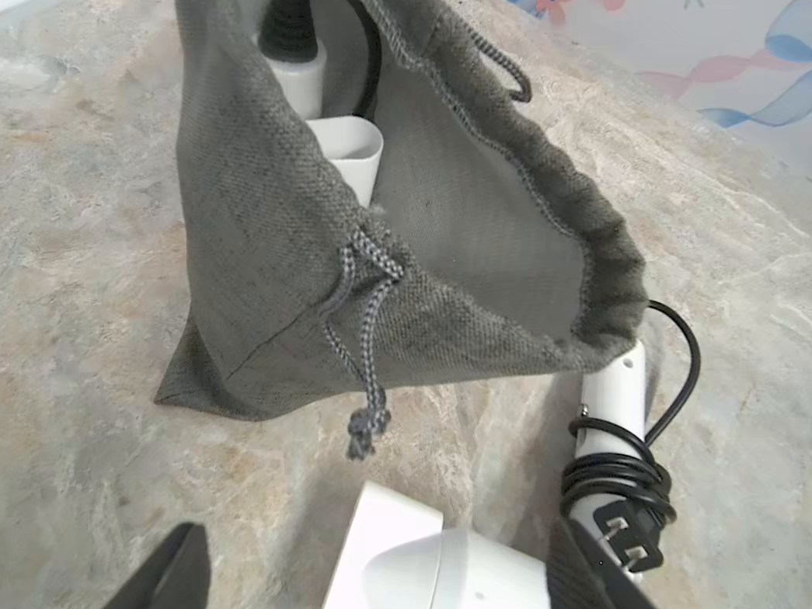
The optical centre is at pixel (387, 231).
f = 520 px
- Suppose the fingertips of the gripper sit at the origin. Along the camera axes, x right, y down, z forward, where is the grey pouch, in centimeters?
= (-0.2, -4.5, 3.2)
